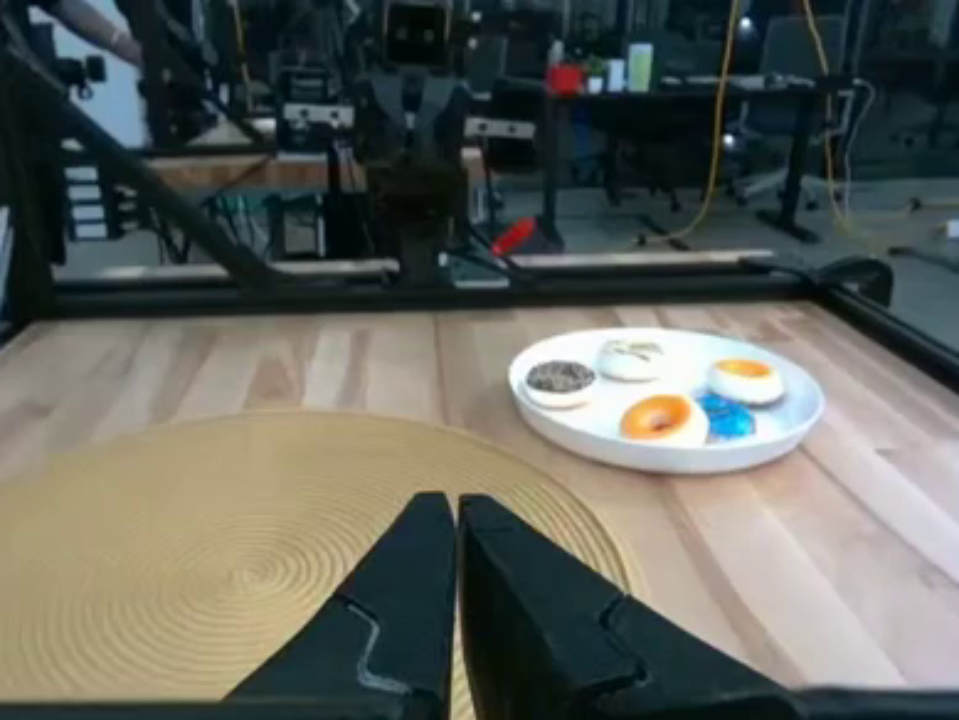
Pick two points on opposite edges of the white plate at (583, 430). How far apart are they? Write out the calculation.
Real size ≈ 19.1 cm
Edge pixels: (516, 400), (824, 400)
Apparent size = 824 - 516 = 308 px
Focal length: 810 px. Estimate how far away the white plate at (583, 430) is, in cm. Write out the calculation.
Distance = focal length · real size / apparent size = 810 · 19.1 / 308 = 50.2 cm
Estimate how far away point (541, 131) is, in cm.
54.6
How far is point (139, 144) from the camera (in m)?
1.87
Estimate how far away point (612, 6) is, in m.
4.31
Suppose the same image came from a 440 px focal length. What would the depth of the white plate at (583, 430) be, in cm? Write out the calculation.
Distance = focal length · real size / apparent size = 440 · 19.1 / 308 = 27.3 cm
